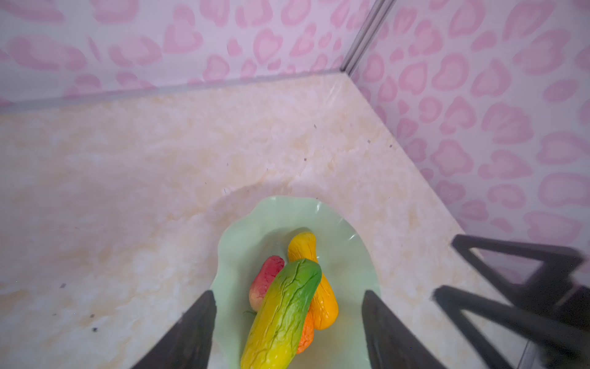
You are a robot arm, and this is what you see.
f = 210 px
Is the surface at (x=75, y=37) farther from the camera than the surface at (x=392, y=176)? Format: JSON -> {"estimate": false}
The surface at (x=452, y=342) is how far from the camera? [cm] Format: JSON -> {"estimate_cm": 35.1}
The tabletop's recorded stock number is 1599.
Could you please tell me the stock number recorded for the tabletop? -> The tabletop's stock number is 1599.
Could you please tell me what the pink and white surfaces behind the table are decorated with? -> Pink hearts and blotches
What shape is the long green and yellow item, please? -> Long and rounded, like a cylinder
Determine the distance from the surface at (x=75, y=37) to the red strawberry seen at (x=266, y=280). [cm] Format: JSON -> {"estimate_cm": 41.6}
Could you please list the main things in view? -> A pale green dish holding several colourful pieces of produce, a light tabletop, pink patterned walls and dark gripper parts.
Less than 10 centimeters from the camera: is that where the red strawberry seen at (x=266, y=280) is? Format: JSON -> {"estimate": false}
